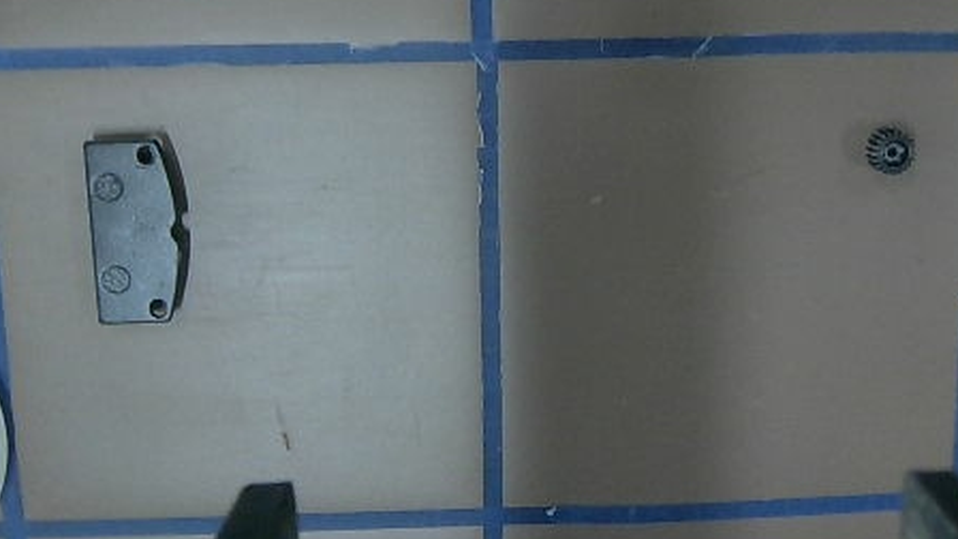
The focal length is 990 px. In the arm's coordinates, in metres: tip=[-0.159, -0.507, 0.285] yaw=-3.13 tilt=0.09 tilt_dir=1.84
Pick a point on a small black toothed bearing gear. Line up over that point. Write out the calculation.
Small black toothed bearing gear: pixel (890, 150)
Where the gripper would land: (526, 141)
Gap right in the picture ≈ 0.168 m
Gap up in the picture ≈ -0.006 m
Picture right, in the arm's axes = (cos(yaw), sin(yaw)) = (cos(-3.13), sin(-3.13)) = (-1.000, -0.012)
Picture up, in the arm's axes = (-sin(yaw), cos(yaw)) = (0.012, -1.000)
Move = gap right × picture right + gap up × picture up = 0.168 × (-1.000, -0.012) + (-0.006) × (0.012, -1.000) = (-0.168, 0.004) m
New position = tip + move = (-0.159, -0.507) + (-0.168, 0.004) = (-0.327, -0.503) m
Distance to move = √((-0.168)² + 0.004²) = 0.168 m
Lined up to begin with (within 0.02 m)? 0.168 ≥ 0.02, so no
